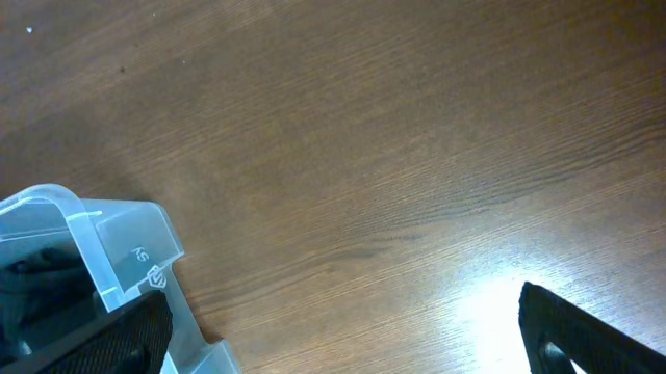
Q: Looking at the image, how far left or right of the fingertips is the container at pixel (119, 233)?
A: From here, 17.1 cm to the left.
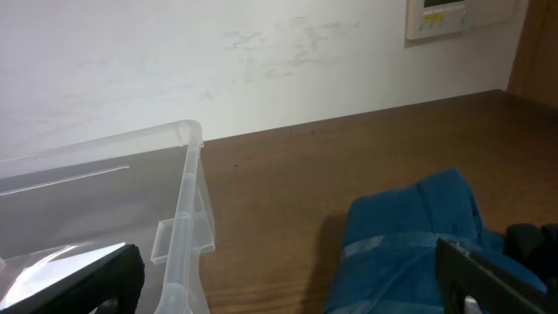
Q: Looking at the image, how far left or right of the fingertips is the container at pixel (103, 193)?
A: From here, 21.0 cm to the left.
